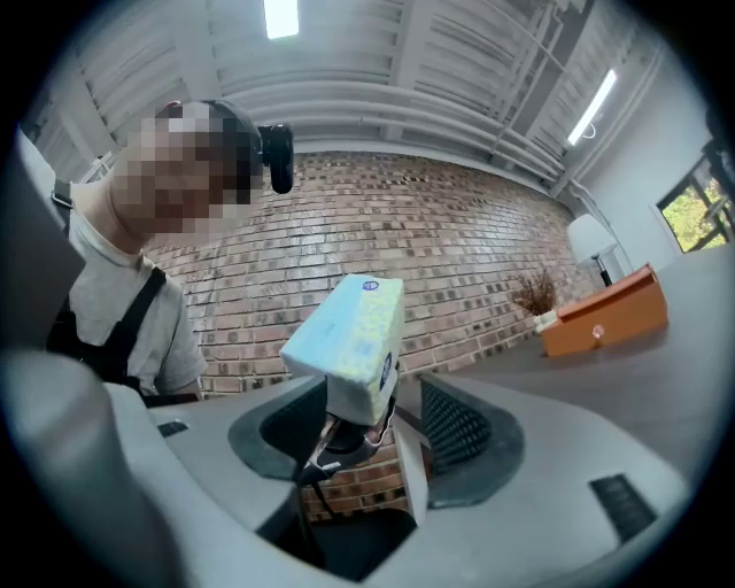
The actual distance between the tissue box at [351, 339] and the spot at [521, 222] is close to 176.1 cm.
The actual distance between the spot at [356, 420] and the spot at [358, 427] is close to 1.2 cm.
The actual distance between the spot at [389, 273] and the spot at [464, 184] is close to 116.4 cm.
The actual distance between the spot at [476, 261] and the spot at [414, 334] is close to 55.0 cm.
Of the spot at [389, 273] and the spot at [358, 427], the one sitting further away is the spot at [389, 273].
